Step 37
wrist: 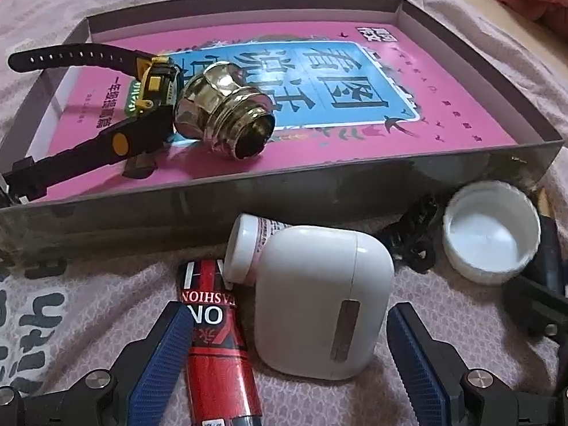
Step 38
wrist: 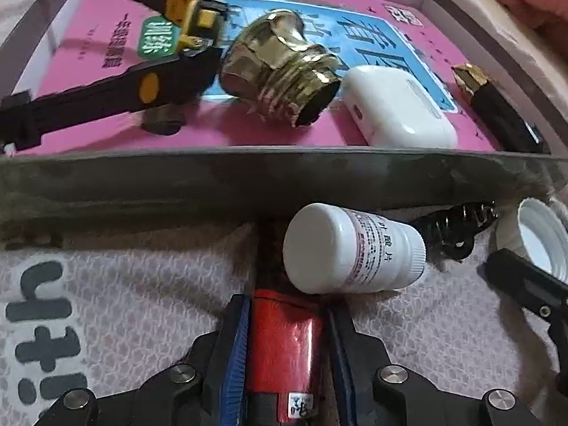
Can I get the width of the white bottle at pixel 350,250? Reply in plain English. To grasp the white bottle at pixel 350,250, the gripper must open about 2.4 cm.
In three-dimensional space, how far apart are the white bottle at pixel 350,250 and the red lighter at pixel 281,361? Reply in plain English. A straight line from the white bottle at pixel 350,250 to the red lighter at pixel 281,361 would be 3.8 cm long.
